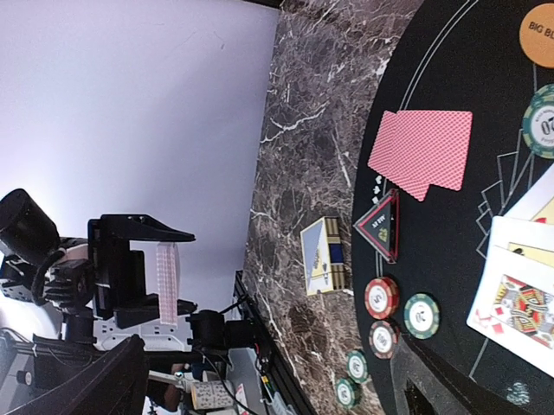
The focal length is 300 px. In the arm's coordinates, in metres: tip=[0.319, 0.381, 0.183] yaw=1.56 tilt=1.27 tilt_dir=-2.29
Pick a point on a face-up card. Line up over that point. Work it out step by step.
Face-up card: at (512, 272)
Going straight down, the gripper lands at: (498, 302)
Error right in the image ≈ 0.012 m
Error up in the image ≈ 0.020 m
Image right, in the arm's axes = (cos(yaw), sin(yaw)) = (cos(1.56), sin(1.56)) = (0.011, 1.000)
Image up, in the arm's axes = (-sin(yaw), cos(yaw)) = (-1.000, 0.011)
Move = error right * image right + error up * image up = 0.012 * (0.011, 1.000) + 0.020 * (-1.000, 0.011) = (-0.020, 0.012) m
Target = tip + move = (0.319, 0.381) + (-0.020, 0.012) = (0.299, 0.393) m
Distance to move = sqrt((-0.020)^2 + 0.012^2) = 0.023 m
Lined up before the move (within 0.02 m)? 0.023 >= 0.02, so no
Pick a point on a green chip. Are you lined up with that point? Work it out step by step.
Green chip: at (421, 315)
Going straight down, the gripper lands at: (498, 302)
Error right in the image ≈ -0.073 m
Error up in the image ≈ -0.011 m
Image right, in the arm's axes = (cos(yaw), sin(yaw)) = (cos(1.56), sin(1.56)) = (0.011, 1.000)
Image up, in the arm's axes = (-sin(yaw), cos(yaw)) = (-1.000, 0.011)
Move = error right * image right + error up * image up = -0.073 * (0.011, 1.000) + (-0.011) * (-1.000, 0.011) = (0.010, -0.073) m
Target = tip + move = (0.319, 0.381) + (0.010, -0.073) = (0.329, 0.308) m
Distance to move = sqrt(0.010^2 + (-0.073)^2) = 0.074 m
Lined up (within 0.02 m)? 0.074 >= 0.02, so no
